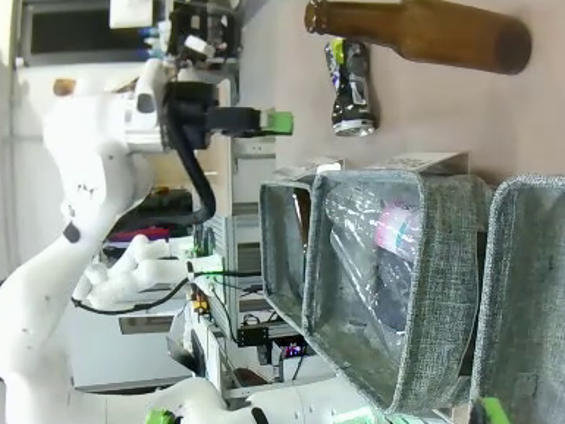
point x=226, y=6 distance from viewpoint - 469 cm
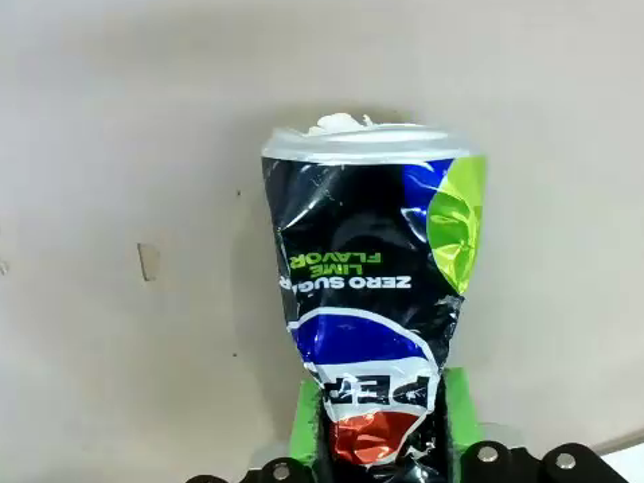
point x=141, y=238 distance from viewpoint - 15 cm
